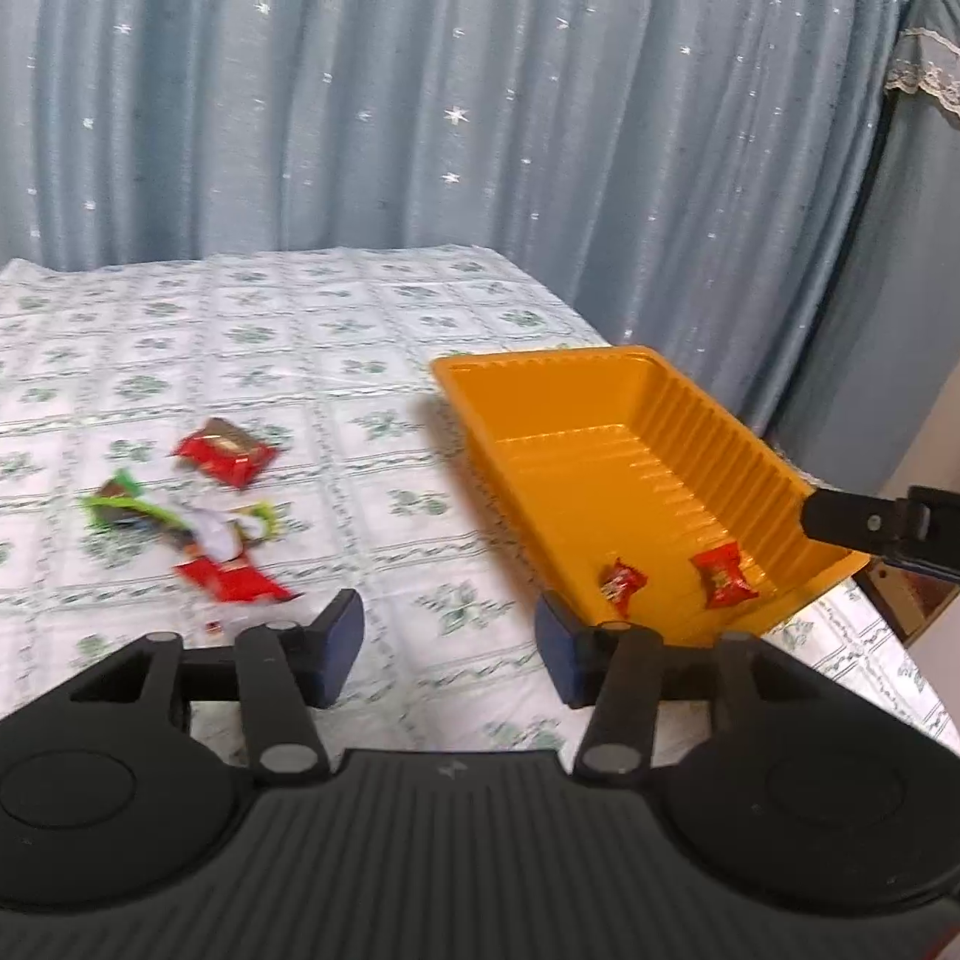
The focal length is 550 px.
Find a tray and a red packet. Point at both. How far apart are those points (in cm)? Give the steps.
Tray: pixel (602, 451), depth ≈ 44.5 cm
Red packet: pixel (221, 448), depth ≈ 34.5 cm
Offset in the image plane ≈ 27.8 cm
Depth offset = 44.5 - 34.5 = 10.0 cm
Straight-line distance = √(offset in the image plane² + depth offset²) = √(27.8² + 10.0²) = 29.5 cm
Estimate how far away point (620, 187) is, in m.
0.89
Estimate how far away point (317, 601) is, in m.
0.30
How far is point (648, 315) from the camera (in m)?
1.08
